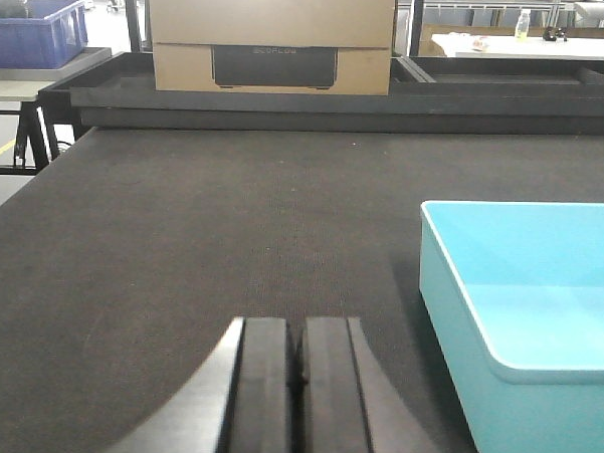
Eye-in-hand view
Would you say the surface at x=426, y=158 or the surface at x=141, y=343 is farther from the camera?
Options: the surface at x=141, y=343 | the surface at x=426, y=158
the surface at x=426, y=158
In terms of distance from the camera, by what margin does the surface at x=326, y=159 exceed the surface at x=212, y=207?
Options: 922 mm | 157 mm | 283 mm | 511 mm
157 mm
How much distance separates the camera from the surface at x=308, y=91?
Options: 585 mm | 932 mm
932 mm
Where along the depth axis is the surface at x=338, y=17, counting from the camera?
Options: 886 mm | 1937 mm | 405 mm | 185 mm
886 mm
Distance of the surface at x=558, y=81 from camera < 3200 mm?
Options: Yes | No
Yes
